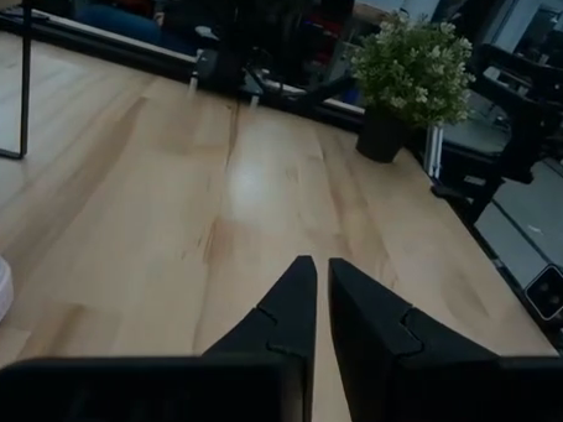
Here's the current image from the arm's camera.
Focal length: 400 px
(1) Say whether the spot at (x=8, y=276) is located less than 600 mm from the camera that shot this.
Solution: Yes
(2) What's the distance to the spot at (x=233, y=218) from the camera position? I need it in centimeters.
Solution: 39.6 cm
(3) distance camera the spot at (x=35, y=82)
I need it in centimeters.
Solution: 51.5 cm
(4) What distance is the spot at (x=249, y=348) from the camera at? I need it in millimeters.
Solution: 61 mm
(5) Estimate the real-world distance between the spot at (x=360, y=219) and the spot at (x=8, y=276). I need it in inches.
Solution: 13.8 in
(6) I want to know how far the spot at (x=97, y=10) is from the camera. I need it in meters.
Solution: 1.763 m
